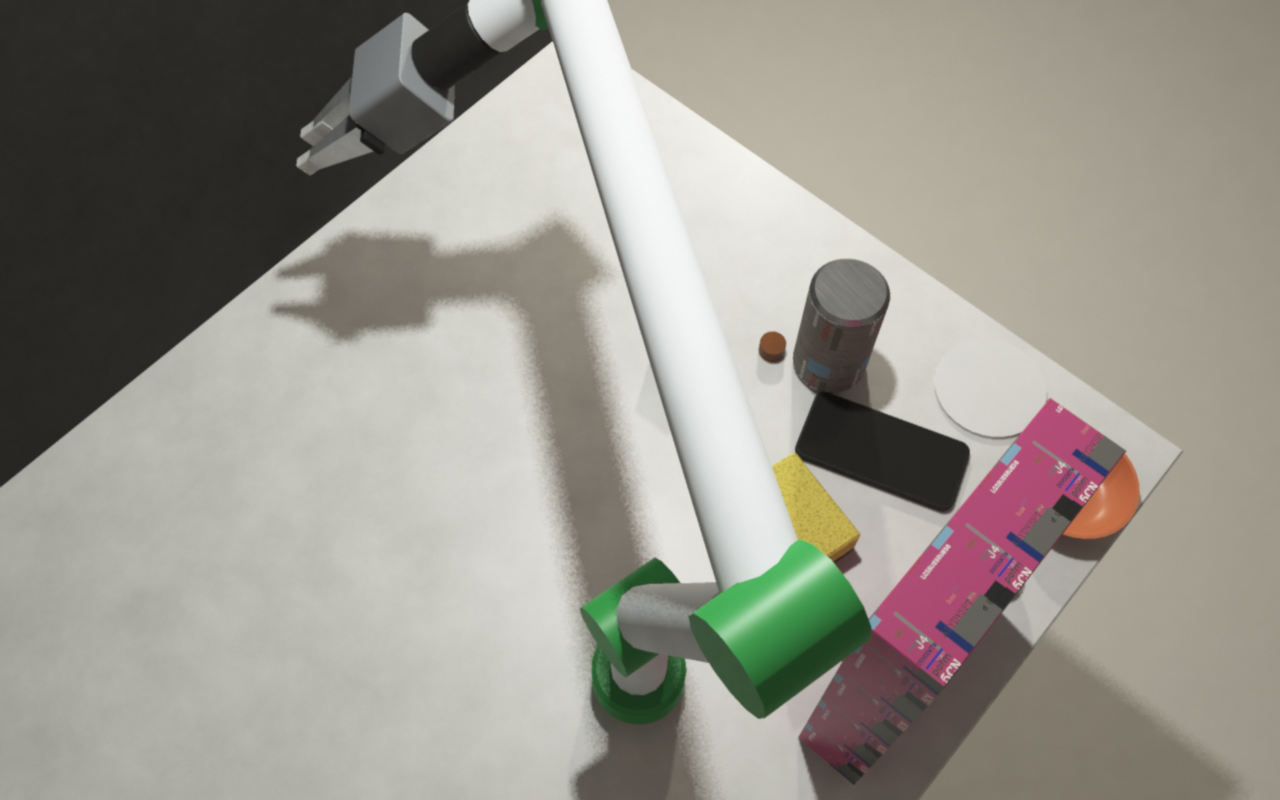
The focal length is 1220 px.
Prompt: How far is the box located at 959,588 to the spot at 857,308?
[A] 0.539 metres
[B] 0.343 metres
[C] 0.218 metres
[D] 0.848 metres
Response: B

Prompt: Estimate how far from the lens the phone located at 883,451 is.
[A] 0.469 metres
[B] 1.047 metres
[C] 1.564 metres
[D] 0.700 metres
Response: B

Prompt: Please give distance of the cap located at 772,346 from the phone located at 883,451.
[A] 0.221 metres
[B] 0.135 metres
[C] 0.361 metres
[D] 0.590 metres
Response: B

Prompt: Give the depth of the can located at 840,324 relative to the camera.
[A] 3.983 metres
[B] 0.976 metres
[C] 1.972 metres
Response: B

